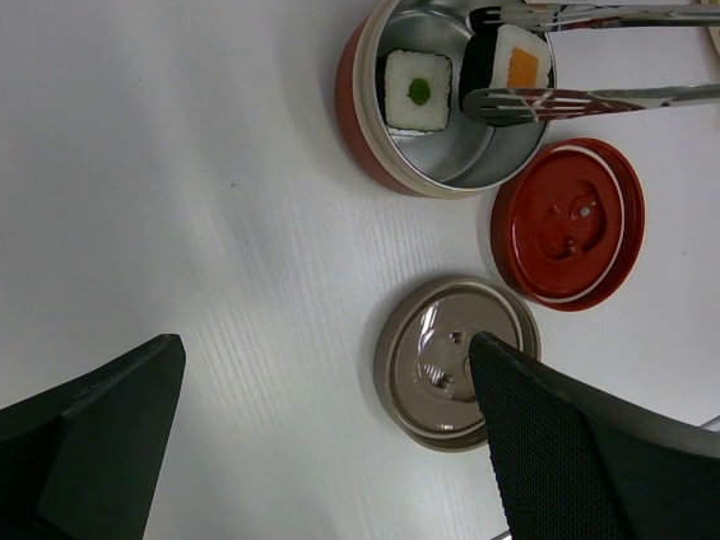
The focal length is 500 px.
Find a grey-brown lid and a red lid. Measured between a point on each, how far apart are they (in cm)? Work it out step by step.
Grey-brown lid: pixel (453, 366), depth ~ 33.2 cm
Red lid: pixel (567, 224), depth ~ 34.4 cm
Difference in the image plane ~ 12.7 cm
Depth difference = 34.4 - 33.2 = 1.2 cm
Distance = sqrt(difference in the image plane**2 + depth difference**2) = sqrt(12.7**2 + 1.2**2) = 12.8 cm
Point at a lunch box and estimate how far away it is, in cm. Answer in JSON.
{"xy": [379, 153], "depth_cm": 25.2}
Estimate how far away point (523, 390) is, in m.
0.108
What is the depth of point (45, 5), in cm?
23.6
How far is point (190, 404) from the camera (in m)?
0.284
